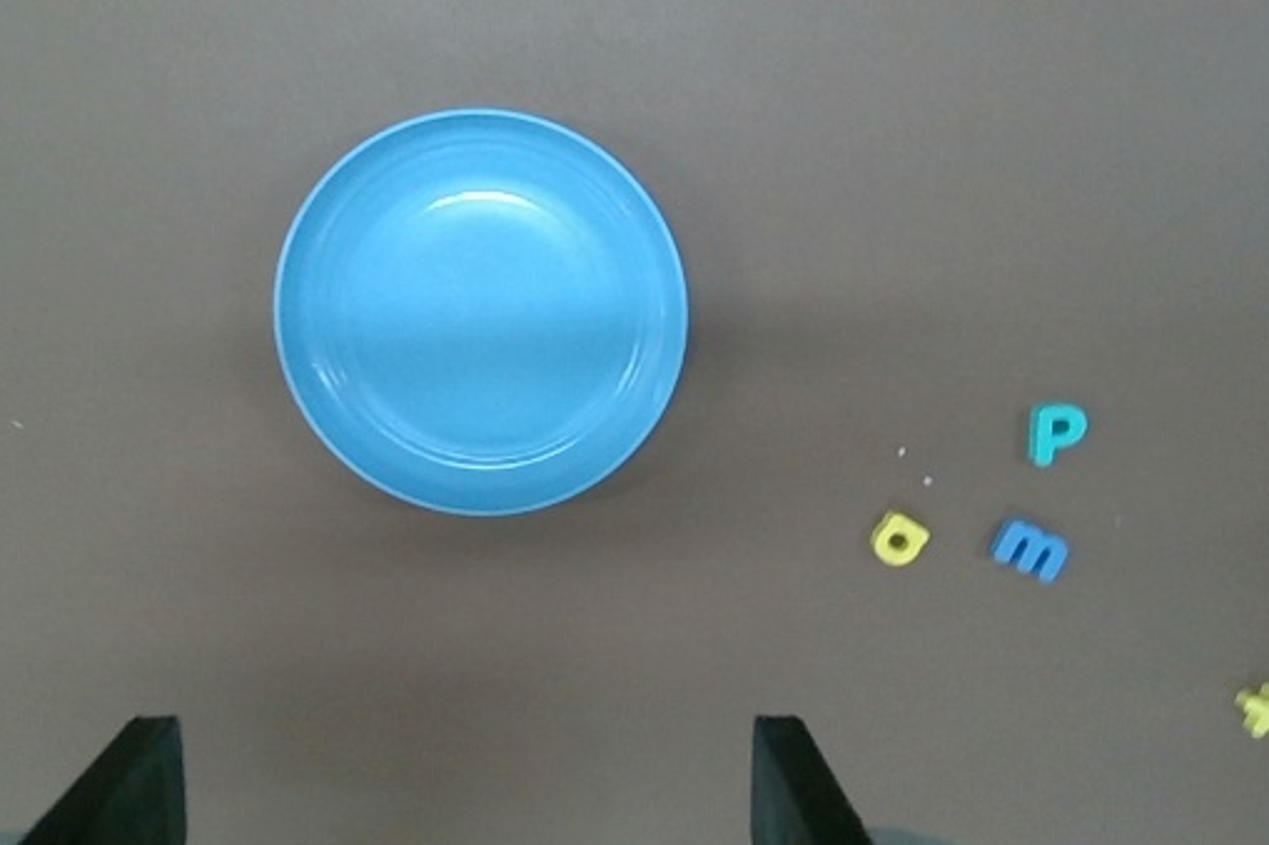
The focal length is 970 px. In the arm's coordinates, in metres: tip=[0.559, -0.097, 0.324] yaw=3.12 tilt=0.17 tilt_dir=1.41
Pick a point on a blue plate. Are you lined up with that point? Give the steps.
Blue plate: at (479, 315)
Going straight down, the gripper lands at: (524, 329)
Offset right in the picture: about -0.022 m
Offset up in the picture: about 0.008 m
Picture right, in the arm's axes = (cos(yaw), sin(yaw)) = (cos(3.12), sin(3.12)) = (-1.000, 0.022)
Picture up, in the arm's axes = (-sin(yaw), cos(yaw)) = (-0.022, -1.000)
Move = offset right * picture right + offset up * picture up = -0.022 * (-1.000, 0.022) + 0.008 * (-0.022, -1.000) = (0.022, -0.008) m
Goal = tip + move = (0.559, -0.097) + (0.022, -0.008) = (0.581, -0.105) m
Length of the move = sqrt(0.022^2 + (-0.008)^2) = 0.023 m
Lined up (within 0.02 m)? 0.023 >= 0.02, so no
